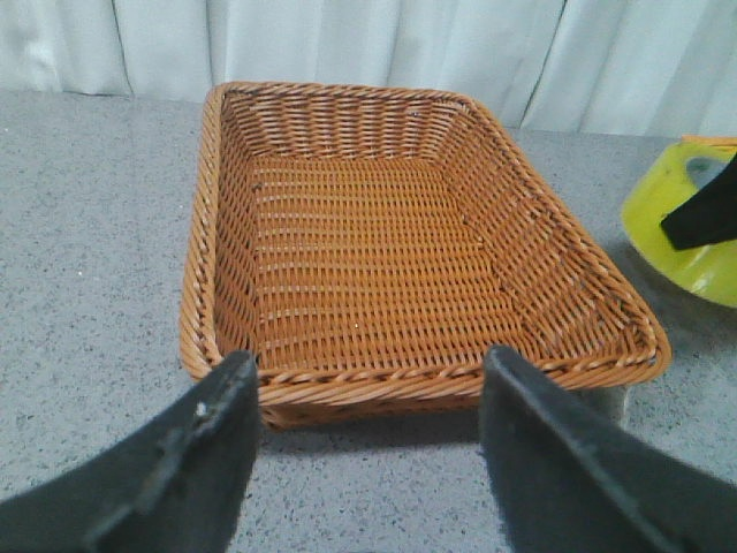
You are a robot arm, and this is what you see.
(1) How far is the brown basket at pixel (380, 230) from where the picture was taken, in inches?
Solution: 17.0 in
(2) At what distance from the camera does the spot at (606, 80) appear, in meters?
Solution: 0.667 m
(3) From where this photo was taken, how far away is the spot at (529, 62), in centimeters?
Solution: 60.2 cm
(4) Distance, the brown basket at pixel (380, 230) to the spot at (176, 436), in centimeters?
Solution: 35.8 cm
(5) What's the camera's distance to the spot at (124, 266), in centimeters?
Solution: 37.8 cm
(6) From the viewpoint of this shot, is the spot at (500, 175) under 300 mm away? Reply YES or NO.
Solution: NO
